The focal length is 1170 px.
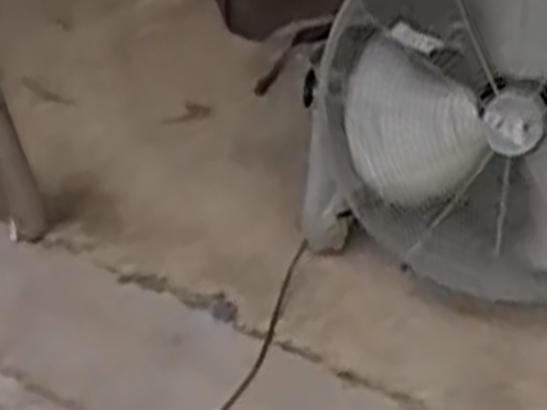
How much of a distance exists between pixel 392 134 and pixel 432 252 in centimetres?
18.5

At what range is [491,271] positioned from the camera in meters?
1.671

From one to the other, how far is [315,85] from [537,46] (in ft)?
1.085

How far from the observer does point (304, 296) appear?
1744 millimetres

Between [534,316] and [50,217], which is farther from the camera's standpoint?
[50,217]

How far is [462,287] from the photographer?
1.691 meters

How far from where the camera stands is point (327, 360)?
5.655ft

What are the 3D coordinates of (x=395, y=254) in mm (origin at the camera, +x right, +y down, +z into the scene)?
(184, 74, 1750)

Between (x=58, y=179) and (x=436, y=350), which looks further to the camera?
(x=58, y=179)

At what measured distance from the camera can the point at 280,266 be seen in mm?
1798

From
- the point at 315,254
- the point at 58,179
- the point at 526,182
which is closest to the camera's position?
the point at 526,182

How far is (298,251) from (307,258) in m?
0.018

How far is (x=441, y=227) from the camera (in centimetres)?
166.4

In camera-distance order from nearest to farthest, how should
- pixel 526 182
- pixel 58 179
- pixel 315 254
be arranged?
1. pixel 526 182
2. pixel 315 254
3. pixel 58 179

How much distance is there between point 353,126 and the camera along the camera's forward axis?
64.30 inches

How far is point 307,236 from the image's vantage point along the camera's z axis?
5.829 ft

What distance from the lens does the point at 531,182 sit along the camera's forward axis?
1.601 meters

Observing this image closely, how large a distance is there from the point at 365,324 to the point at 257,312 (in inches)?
6.42

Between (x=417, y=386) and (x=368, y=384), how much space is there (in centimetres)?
7.1

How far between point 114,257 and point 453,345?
534mm

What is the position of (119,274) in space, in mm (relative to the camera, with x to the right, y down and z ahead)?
(-239, 108, 1825)

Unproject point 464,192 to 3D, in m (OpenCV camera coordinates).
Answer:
(0.268, -0.018, 1.633)
